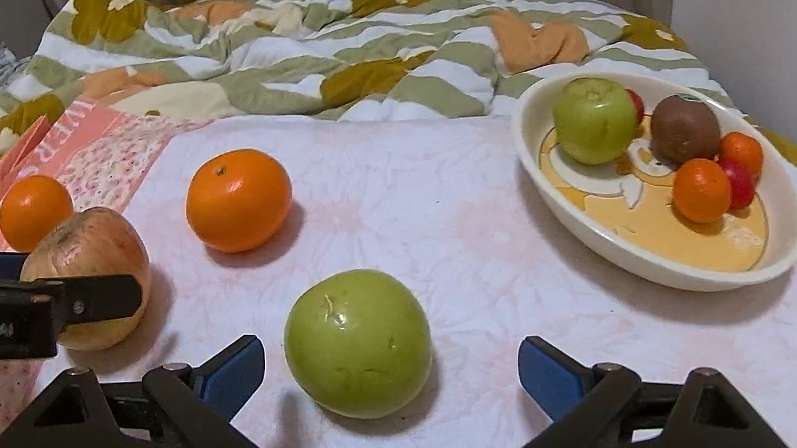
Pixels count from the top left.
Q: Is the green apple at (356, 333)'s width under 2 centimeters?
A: No
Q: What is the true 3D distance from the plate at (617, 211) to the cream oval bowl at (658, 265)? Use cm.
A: 7
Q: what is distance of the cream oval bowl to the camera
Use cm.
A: 17
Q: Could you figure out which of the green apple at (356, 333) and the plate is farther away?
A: plate
